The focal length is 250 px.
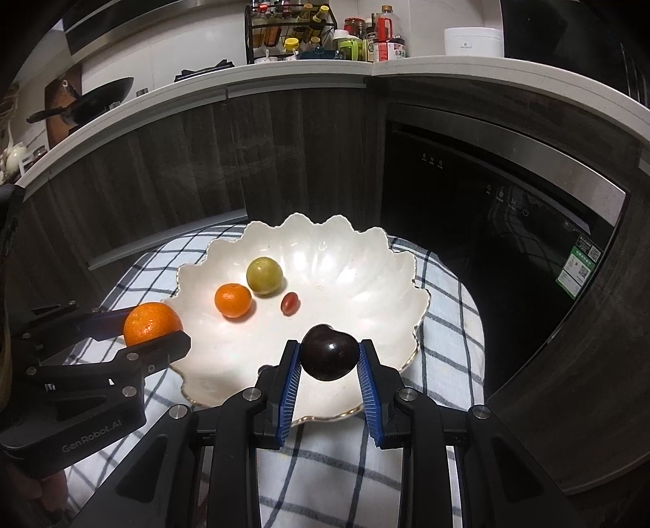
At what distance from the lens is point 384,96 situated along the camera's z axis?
1.722 feet

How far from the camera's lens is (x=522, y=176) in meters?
0.27

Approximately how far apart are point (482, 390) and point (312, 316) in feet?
0.71

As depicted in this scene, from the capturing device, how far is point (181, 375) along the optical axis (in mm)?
180

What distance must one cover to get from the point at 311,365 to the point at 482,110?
17.97 inches

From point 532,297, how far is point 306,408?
38.3 centimetres

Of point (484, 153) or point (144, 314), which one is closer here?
point (144, 314)

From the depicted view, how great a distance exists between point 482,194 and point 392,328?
315 millimetres

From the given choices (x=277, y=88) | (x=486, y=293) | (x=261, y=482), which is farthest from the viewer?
(x=277, y=88)

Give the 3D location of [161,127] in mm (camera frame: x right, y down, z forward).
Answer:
(-405, -370, 417)

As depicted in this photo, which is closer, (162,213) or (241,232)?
(241,232)

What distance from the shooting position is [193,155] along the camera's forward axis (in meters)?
0.50

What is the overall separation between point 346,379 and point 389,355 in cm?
4.7

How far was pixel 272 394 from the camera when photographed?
81 millimetres

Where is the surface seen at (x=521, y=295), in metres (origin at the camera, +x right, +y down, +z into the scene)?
(0.331, 0.026, 0.336)

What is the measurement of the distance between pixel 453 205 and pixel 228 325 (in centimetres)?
46.4

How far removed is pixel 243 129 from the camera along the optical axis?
50.7cm

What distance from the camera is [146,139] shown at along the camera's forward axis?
0.42 m

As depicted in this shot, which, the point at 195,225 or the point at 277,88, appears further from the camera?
the point at 195,225

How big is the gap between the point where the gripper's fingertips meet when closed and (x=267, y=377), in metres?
0.04

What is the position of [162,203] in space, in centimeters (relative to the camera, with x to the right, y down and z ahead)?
(-44.7, -20.7, 54.3)

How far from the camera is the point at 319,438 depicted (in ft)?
0.63

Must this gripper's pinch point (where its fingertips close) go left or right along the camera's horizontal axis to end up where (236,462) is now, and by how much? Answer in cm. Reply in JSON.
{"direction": "left", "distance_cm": 2.5}

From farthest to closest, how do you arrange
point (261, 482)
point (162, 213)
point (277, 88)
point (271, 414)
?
point (162, 213) → point (277, 88) → point (261, 482) → point (271, 414)

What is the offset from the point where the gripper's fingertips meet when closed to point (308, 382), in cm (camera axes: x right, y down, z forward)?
(-2.0, 6.2, 9.9)

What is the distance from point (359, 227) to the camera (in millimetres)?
819

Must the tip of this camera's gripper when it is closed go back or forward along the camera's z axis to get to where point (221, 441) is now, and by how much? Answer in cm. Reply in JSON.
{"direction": "back", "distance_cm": 7.4}
